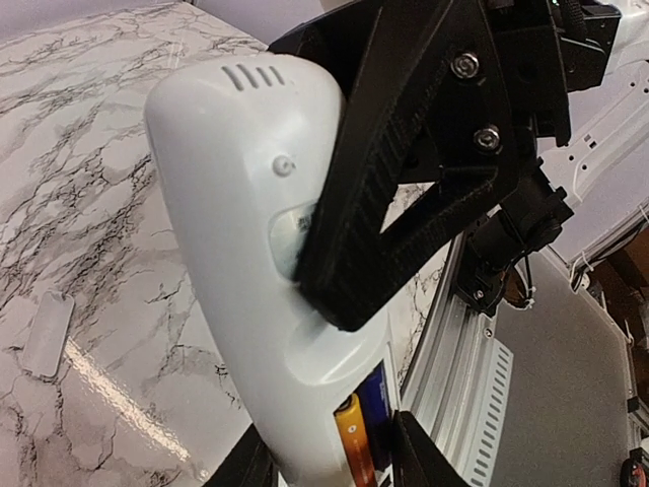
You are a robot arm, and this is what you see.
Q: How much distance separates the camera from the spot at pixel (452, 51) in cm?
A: 6.1
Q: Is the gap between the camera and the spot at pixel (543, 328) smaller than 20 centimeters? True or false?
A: false
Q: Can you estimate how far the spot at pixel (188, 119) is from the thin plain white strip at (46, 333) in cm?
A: 22.6
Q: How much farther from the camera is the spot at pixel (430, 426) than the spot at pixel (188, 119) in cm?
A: 21.6
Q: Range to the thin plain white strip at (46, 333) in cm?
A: 17.3
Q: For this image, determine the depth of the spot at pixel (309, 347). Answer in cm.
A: 6.4
